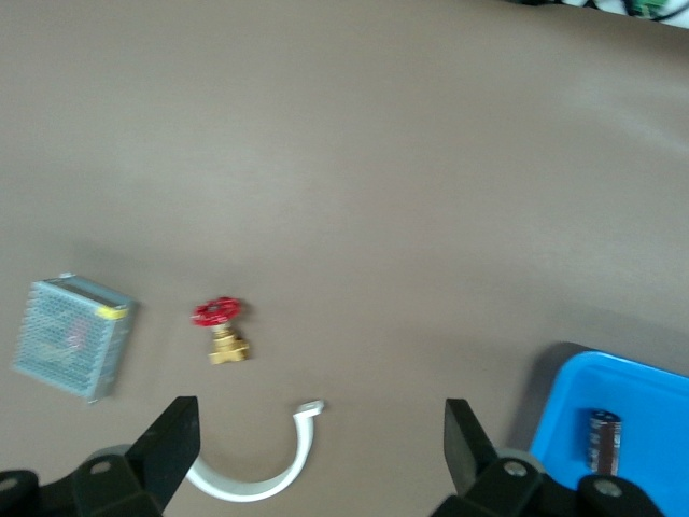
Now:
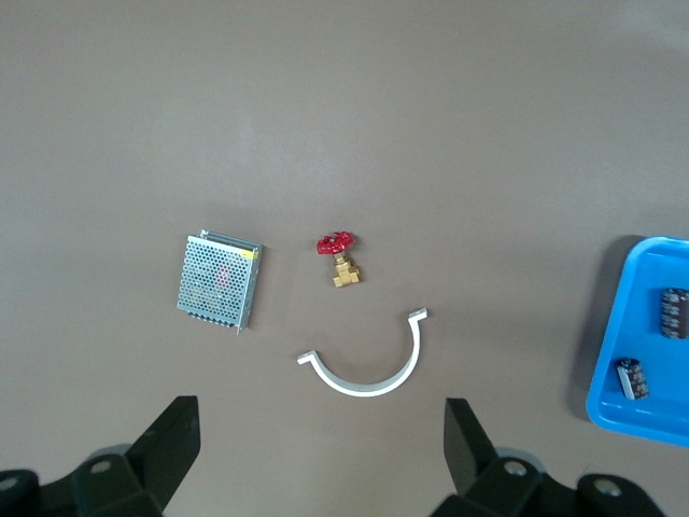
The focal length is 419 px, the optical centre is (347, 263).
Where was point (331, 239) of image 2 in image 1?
[212, 307]
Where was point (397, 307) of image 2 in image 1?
[289, 394]
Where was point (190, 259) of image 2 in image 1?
[39, 308]
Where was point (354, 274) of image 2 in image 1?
[238, 350]
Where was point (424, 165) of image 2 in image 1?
[336, 229]
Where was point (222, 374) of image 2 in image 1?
[70, 450]
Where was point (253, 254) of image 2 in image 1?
[118, 313]
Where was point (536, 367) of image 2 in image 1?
[446, 485]
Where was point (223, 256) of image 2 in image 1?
[81, 311]
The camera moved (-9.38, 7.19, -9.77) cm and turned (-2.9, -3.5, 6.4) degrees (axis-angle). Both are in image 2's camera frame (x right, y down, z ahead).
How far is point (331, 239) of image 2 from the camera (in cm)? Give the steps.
Match in image 1: (212, 307)
Lens distortion: small
Corrected for the turn = (212, 307) rotated by (2.9, 3.5, -6.4) degrees = (245, 298)
Shift in x = 245 − 331 = -86 px
Pixels from centre = 245 − 347 = -102 px
Depth = (focal length × move right − pixels from centre × move ahead) / shift = (419 × (-9.38) − (-102) × (-9.77)) / (-86) = (-3930.22 − 996.54) / (-86) = -4926.76 / (-86) = 57.3 cm
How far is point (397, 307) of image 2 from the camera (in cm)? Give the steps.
Match in image 1: (289, 394)
Lens distortion: small
Corrected for the turn = (289, 394) rotated by (2.9, 3.5, -6.4) degrees = (329, 375)
Shift in x = 329 − 397 = -68 px
Pixels from centre = 329 − 347 = -18 px
Depth = (focal length × move right − pixels from centre × move ahead) / shift = (419 × (-9.38) − (-18) × (-9.77)) / (-68) = (-3930.22 − 175.86) / (-68) = -4106.08 / (-68) = 60.4 cm
